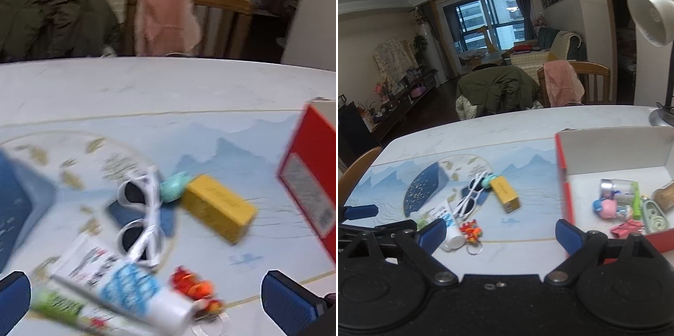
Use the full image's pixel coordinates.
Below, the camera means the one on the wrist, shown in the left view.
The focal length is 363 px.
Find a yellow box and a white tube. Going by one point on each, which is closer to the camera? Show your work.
Yellow box: pixel (218, 207), depth ≈ 34.1 cm
White tube: pixel (121, 298), depth ≈ 26.7 cm
Compare the depths: 26.7 < 34.1
Answer: white tube
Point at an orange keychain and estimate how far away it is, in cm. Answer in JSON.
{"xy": [195, 292], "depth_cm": 28.6}
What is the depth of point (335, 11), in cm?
96.3
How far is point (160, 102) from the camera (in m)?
0.523
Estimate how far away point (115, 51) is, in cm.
121.6
